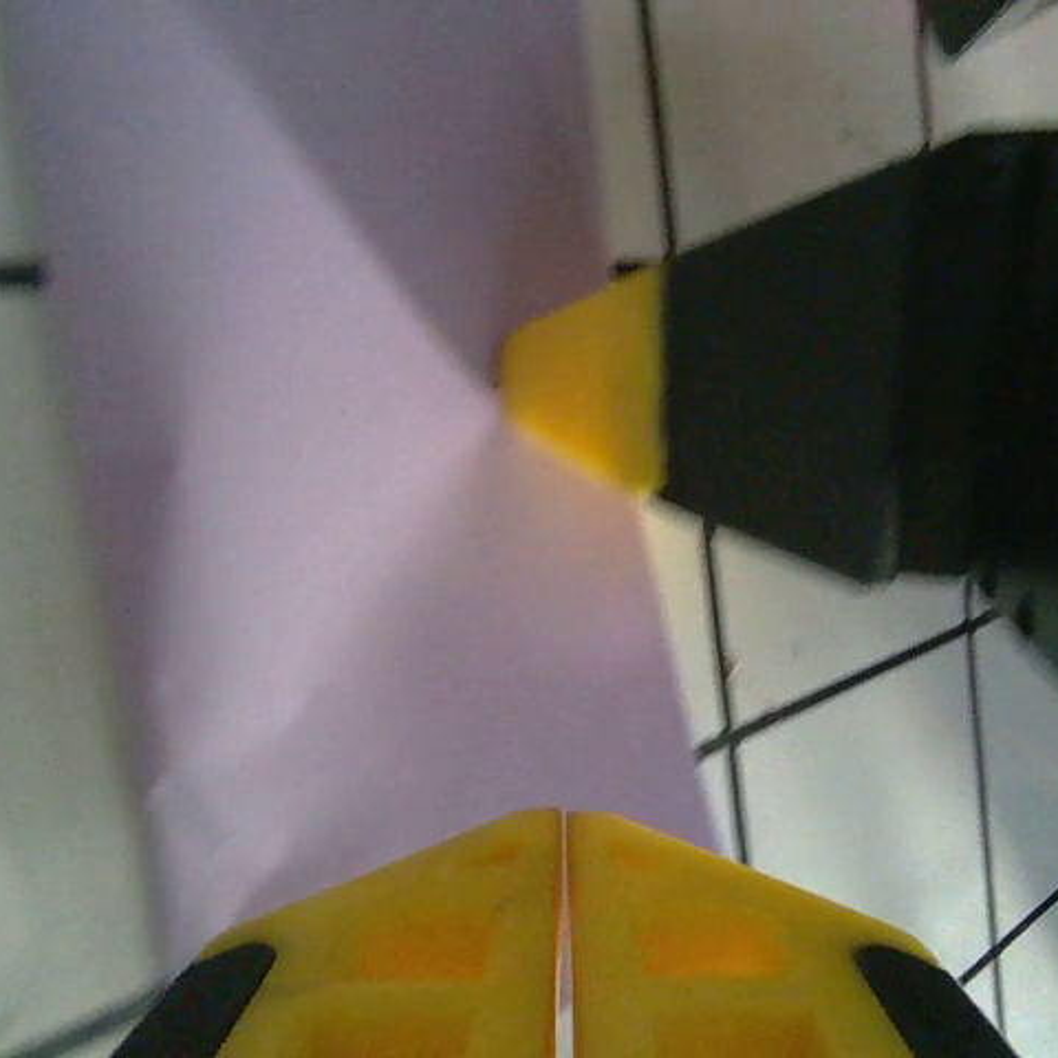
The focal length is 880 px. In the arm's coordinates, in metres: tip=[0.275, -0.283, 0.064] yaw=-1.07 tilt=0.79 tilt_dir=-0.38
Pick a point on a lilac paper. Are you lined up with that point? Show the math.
Lilac paper: at (389, 629)
Going straight down, the gripper lands at: (342, 750)
Offset right in the picture ≈ 0.008 m
Offset up in the picture ≈ 0.019 m
Picture right, in the arm's axes = (cos(yaw), sin(yaw)) = (cos(-1.07), sin(-1.07)) = (0.480, -0.877)
Picture up, in the arm's axes = (-sin(yaw), cos(yaw)) = (0.877, 0.480)
Move = offset right · picture right + offset up · picture up = 0.008 · (0.480, -0.877) + 0.019 · (0.877, 0.480) = (0.021, 0.002) m
New position = tip + move = (0.275, -0.283) + (0.021, 0.002) = (0.296, -0.281) m
Distance to move = √(0.021² + 0.002²) = 0.021 m
Lined up (within 0.02 m)? 0.021 ≥ 0.02, so no
